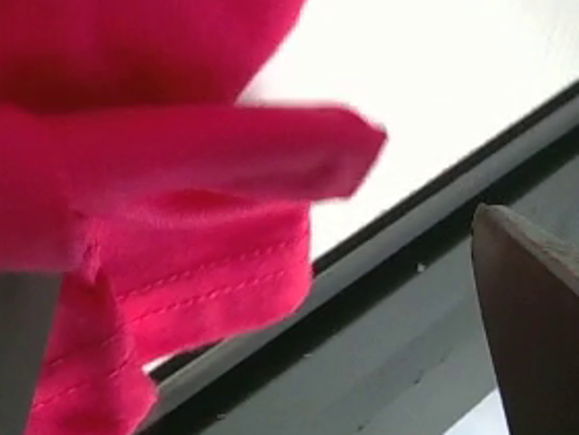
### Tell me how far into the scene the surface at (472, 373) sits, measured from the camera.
Roughly 34.9 cm from the viewpoint.

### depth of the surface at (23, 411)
Close to 13.2 cm.

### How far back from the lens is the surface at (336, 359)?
The camera is 26.4 cm from the surface at (336, 359).

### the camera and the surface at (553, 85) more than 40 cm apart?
no

